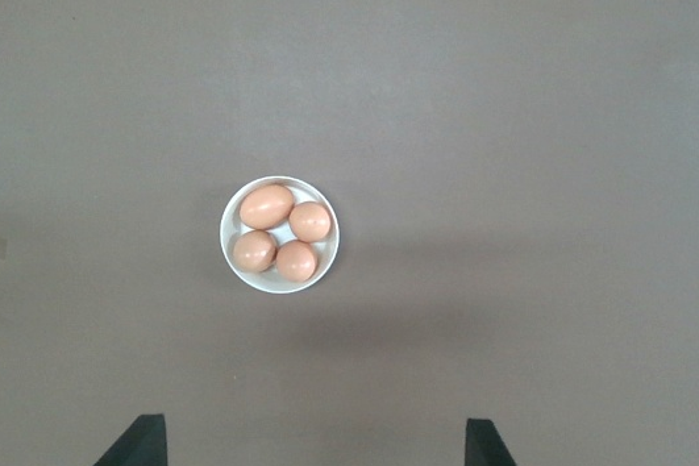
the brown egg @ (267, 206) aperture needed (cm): 5.3
